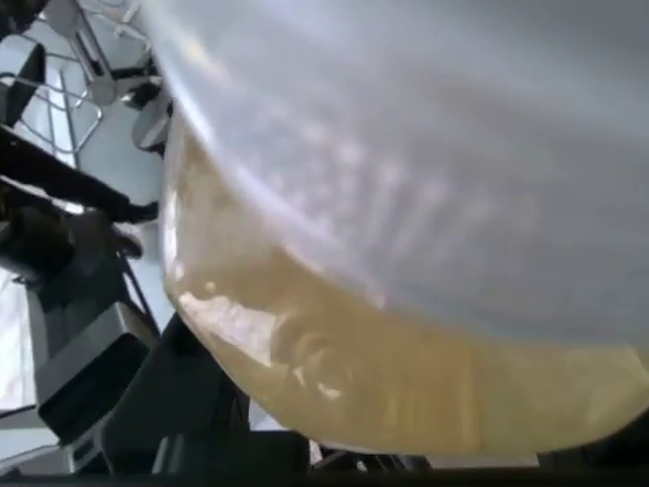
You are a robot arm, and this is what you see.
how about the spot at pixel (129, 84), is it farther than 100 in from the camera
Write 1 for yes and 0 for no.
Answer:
0
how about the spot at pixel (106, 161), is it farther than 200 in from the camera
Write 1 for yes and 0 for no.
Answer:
0
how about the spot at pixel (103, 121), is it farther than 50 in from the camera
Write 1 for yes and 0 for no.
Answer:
1
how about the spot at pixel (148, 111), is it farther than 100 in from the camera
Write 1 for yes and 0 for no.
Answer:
0
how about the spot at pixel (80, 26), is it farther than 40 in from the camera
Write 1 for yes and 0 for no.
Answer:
1
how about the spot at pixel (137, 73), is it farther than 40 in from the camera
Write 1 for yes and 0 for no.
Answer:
1
